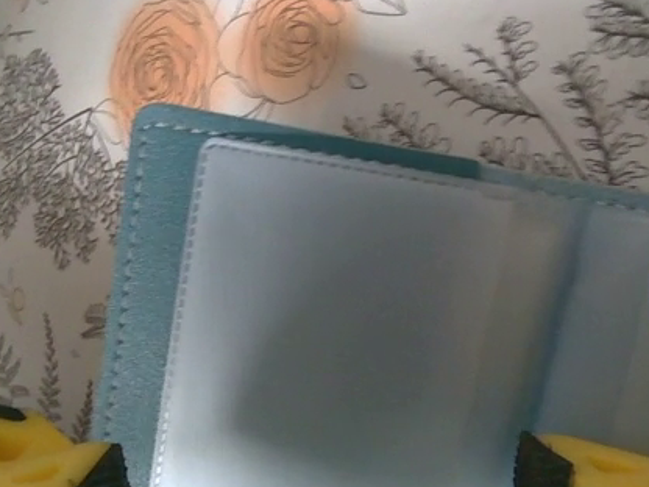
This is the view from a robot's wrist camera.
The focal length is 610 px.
Operator: the depth at point (609,214)? Tell me briefly.
Robot: The depth is 0.090m.
Operator: Need the camera-distance difference: point (58,259) minus point (454,397). Tell me briefly.
Robot: 0.084m.
Operator: How long would a straight line from point (386,230) to point (58,259) be? Tell me briefly.
Robot: I get 0.123m.
Operator: Camera-to-point (77,24) range? Tell me briefly.
Robot: Somewhere near 0.174m.
Operator: Using depth, how far is point (77,24) from point (339,158)? Tell me briefly.
Robot: Straight line: 0.118m.
Operator: Please tell me the depth of point (386,230) as seen from the camera. Tell me briefly.
Robot: Approximately 0.095m.
